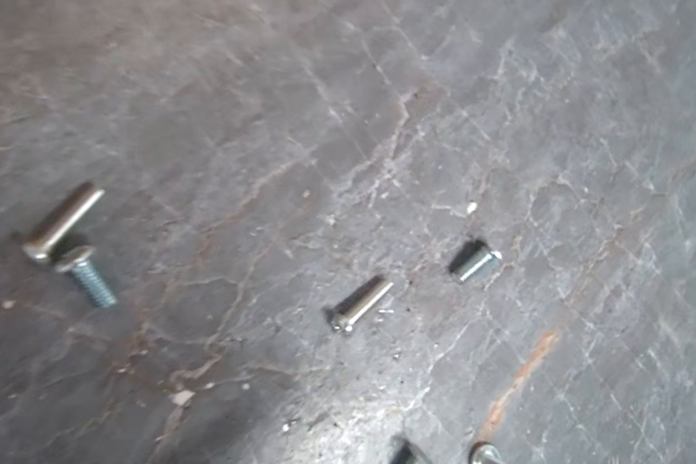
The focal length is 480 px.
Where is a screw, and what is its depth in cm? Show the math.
Location: (75, 262)
Endpoints: (70, 251), (97, 307)
Size in pixels = sqrt((97 - 70)**2 + (307 - 251)**2) = 62 px
Real size ~ 1.5 cm
Depth = focal length * real size / size in pixels = 480 * 1.5 / 62 = 11.6 cm
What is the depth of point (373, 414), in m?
0.15
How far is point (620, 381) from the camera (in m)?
0.19
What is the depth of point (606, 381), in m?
0.19
